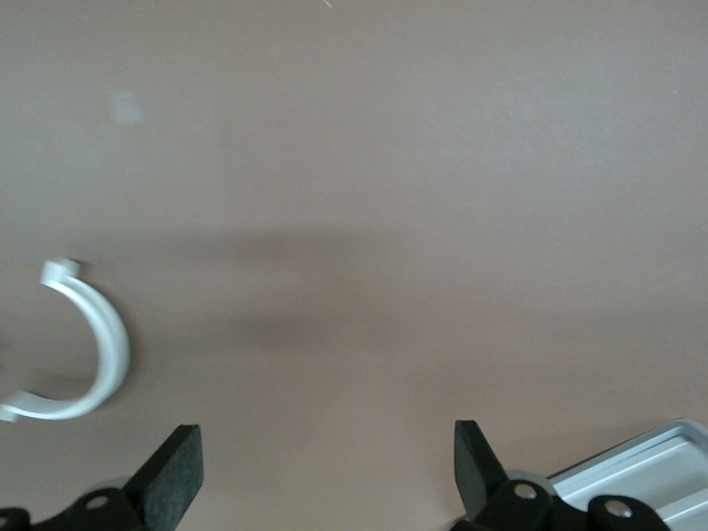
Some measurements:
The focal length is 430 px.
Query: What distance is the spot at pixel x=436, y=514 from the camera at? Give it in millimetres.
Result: Around 480 mm
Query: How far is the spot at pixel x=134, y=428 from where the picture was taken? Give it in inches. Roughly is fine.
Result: Around 19 in
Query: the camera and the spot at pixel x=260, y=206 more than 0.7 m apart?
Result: No
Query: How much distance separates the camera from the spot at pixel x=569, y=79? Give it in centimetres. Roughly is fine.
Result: Around 38 cm
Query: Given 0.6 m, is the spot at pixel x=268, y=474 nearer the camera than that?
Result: Yes
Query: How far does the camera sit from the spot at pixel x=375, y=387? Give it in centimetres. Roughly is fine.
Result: Around 45 cm
